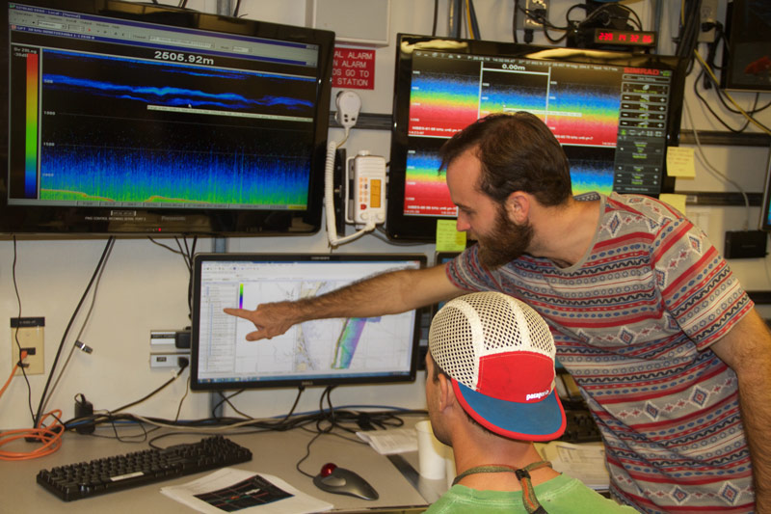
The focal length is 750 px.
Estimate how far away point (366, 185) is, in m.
2.242
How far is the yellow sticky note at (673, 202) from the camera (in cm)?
253.1
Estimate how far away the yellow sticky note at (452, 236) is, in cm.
234.8
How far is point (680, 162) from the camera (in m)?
2.498
